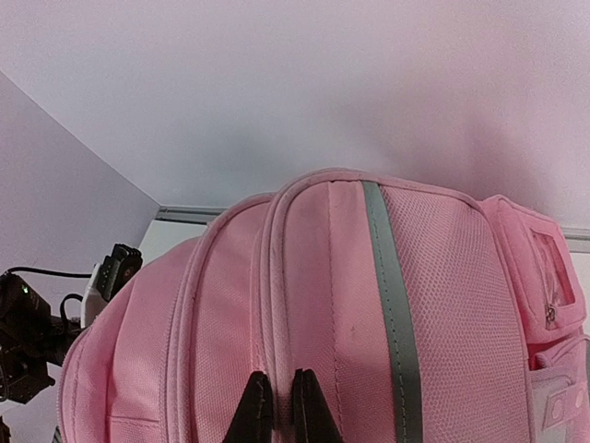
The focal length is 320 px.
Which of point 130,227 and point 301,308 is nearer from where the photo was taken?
point 301,308

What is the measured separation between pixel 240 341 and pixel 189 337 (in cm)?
2.1

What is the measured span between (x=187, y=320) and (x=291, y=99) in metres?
0.301

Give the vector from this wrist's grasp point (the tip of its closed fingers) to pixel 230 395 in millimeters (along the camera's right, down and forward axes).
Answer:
(-24, 13, 10)

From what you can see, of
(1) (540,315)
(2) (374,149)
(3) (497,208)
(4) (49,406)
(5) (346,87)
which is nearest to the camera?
(1) (540,315)

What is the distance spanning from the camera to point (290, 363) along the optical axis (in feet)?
0.311

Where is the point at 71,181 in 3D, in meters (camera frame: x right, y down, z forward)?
(-0.554, -0.105, 0.678)

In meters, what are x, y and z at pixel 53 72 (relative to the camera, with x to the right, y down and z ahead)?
(-0.410, -0.261, 0.406)

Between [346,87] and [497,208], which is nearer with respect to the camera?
[497,208]

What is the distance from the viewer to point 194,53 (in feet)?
1.063

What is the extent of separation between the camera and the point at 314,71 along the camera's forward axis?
30.7 cm

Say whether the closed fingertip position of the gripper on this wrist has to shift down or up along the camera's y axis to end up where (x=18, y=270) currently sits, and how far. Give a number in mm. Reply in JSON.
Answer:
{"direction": "down", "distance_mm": 64}

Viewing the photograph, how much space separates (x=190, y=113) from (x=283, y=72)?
0.179m

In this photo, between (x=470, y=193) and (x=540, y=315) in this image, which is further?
(x=470, y=193)

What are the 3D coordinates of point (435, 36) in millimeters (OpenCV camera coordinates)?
(128, -162, 224)

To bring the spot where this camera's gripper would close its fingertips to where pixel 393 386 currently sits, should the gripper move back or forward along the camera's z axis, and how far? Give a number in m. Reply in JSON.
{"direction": "forward", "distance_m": 0.031}

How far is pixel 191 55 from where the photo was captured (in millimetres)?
328

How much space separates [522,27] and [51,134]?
0.893m

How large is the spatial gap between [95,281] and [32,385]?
0.157 meters

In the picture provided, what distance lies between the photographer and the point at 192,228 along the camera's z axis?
0.766m

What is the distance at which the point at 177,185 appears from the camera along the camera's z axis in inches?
27.22

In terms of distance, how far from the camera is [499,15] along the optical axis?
0.179 metres

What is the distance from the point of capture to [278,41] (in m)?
0.284

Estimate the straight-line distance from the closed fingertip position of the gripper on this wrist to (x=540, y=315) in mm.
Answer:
208

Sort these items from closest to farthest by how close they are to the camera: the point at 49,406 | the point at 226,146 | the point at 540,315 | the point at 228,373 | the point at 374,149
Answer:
the point at 228,373
the point at 540,315
the point at 374,149
the point at 226,146
the point at 49,406

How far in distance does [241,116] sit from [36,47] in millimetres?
382

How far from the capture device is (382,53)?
0.261 meters
